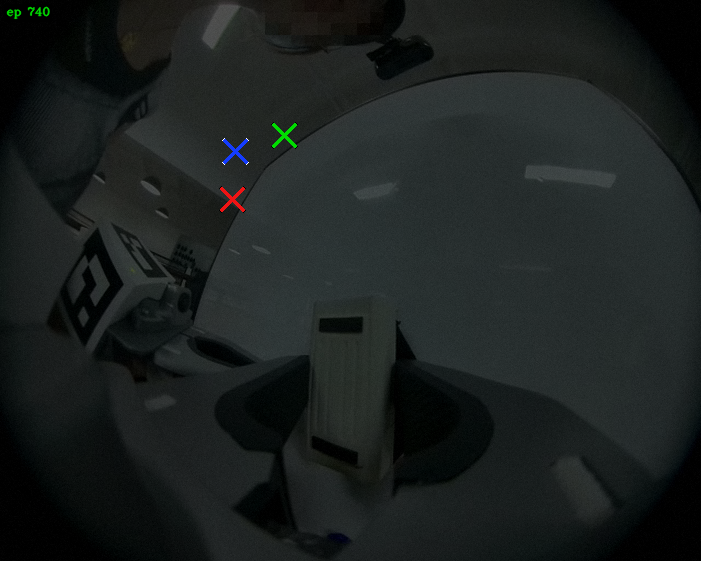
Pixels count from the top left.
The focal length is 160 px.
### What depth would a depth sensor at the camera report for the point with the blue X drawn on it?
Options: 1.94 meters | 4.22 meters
1.94 meters

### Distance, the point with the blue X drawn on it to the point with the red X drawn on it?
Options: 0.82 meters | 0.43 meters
0.82 meters

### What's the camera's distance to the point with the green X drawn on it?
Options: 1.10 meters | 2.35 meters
2.35 meters

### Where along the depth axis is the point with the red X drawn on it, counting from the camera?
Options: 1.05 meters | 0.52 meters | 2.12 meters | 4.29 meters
2.12 meters

